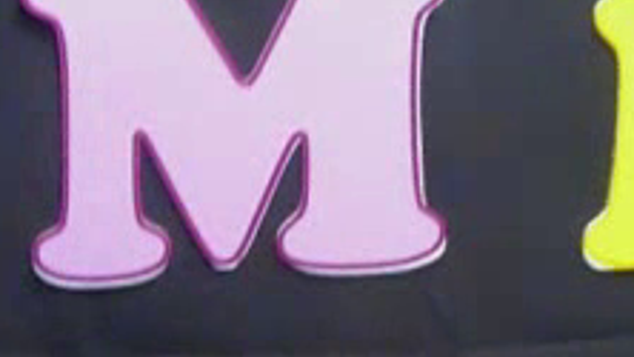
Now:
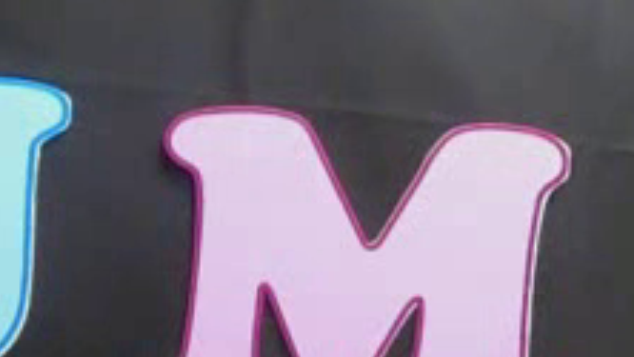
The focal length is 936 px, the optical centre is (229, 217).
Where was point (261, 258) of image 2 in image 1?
[133, 106]
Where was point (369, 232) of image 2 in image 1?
[243, 68]
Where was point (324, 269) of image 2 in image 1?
[200, 111]
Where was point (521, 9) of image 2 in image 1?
out of view
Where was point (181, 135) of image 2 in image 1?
out of view
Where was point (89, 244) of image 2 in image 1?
out of view
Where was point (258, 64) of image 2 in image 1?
out of view
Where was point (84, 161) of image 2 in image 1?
out of view
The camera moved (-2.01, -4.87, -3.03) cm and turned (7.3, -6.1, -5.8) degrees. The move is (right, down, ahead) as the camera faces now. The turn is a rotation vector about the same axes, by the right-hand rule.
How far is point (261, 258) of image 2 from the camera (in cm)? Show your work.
In image 1: (133, 106)
Lens distortion: too large to triangulate
Depth by eye ≈ 82.9 cm
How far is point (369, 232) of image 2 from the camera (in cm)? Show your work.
In image 1: (243, 68)
Lens distortion: too large to triangulate
Depth by eye ≈ 84.2 cm
